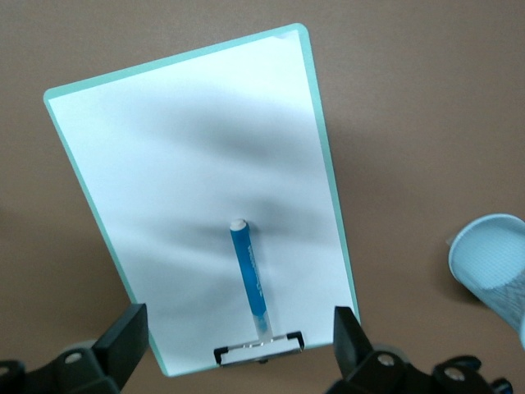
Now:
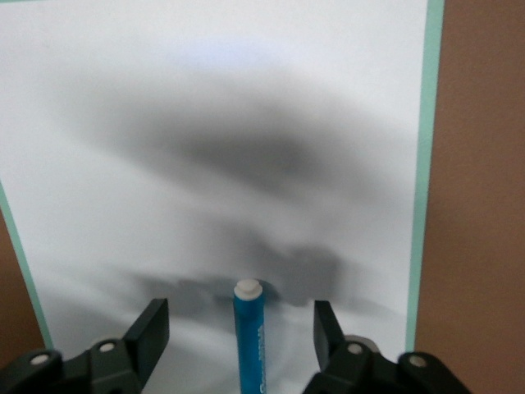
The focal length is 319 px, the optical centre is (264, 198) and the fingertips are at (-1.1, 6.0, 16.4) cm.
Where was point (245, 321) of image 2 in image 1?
[239, 243]
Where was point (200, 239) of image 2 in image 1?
[205, 199]
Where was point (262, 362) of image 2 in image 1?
[254, 269]
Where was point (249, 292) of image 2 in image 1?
[238, 226]
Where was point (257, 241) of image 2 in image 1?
[238, 196]
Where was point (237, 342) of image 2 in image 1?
[237, 257]
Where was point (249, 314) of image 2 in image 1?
[240, 238]
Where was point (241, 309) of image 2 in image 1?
[235, 236]
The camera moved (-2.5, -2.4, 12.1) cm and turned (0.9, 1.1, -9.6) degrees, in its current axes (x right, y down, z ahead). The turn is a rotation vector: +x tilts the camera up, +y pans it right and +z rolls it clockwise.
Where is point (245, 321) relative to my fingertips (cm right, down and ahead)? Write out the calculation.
In image 1: (239, 243)
Lens distortion: small
Without the rotation = (239, 243) rotated by (-0.9, -1.1, 9.6) degrees = (225, 243)
Shift in y = 243 - 321 = -78 px
Pixels from centre = 243 - 198 = 45 px
Depth = (focal length * move down - pixels from centre * move ahead) / shift = (319 * (-2.4) - 45 * 12.1) / (-78) = (-765.6 - 544.5) / (-78) = -1310.1 / (-78) = 16.8 cm
Right of the camera = (x - centre x) * depth / focal length = (245 - 264) * 16.8 / 319 = -1.0 cm
Down from the camera = (y - centre y) * depth / focal length = (321 - 198) * 16.8 / 319 = 6.5 cm
Offset = (right, down, depth) - fingertips = (-1.0, 6.5, 16.8) - (-1.1, 6.0, 16.4) = (0.1, 0.5, 0.4) cm
If I closed now, would that point be between the fingertips? yes
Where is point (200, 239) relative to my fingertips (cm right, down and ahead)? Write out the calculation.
In image 1: (205, 199)
Lens distortion: small
Without the rotation = (205, 199) rotated by (-0.9, -1.1, 9.6) degrees = (199, 194)
Shift in y = 194 - 239 = -45 px
Pixels from centre = 194 - 198 = -4 px
Depth = (focal length * move down - pixels from centre * move ahead) / shift = (319 * (-2.4) - (-4) * 12.1) / (-45) = (-765.6 - (-48.4)) / (-45) = -717.2 / (-45) = 15.9 cm
Right of the camera = (x - centre x) * depth / focal length = (200 - 264) * 15.9 / 319 = -3.2 cm
Down from the camera = (y - centre y) * depth / focal length = (239 - 198) * 15.9 / 319 = 2.0 cm
Offset = (right, down, depth) - fingertips = (-3.2, 2.0, 15.9) - (-1.1, 6.0, 16.4) = (-2.1, -4.0, -0.5) cm
If I closed now, would that point be between the fingertips? no
